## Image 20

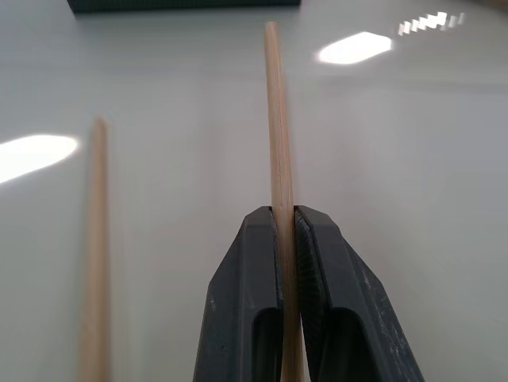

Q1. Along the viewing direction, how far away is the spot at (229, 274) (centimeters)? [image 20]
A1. 6.6 centimetres

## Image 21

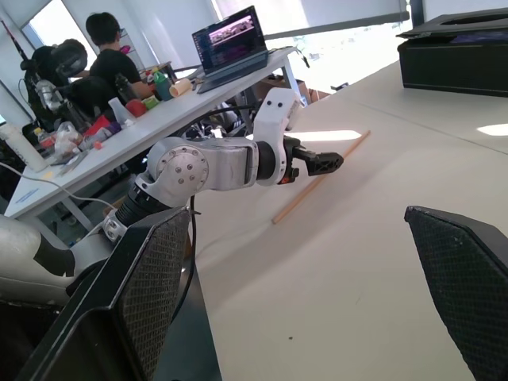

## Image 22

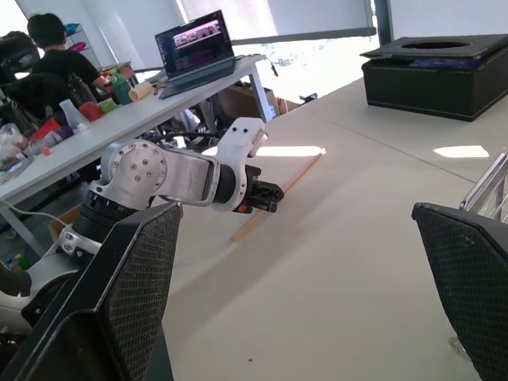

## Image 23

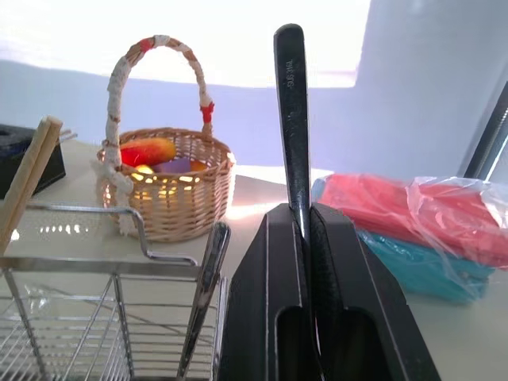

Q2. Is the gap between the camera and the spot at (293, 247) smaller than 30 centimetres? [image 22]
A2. no

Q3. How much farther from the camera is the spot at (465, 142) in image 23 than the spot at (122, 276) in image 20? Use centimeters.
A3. 62.0 centimetres

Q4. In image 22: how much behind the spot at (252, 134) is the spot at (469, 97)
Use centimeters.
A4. 8.8 centimetres

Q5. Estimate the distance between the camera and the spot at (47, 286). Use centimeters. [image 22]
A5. 30.6 centimetres

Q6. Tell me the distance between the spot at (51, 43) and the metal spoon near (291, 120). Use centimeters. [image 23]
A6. 102.8 centimetres

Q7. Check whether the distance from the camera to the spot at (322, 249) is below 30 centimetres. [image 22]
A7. no

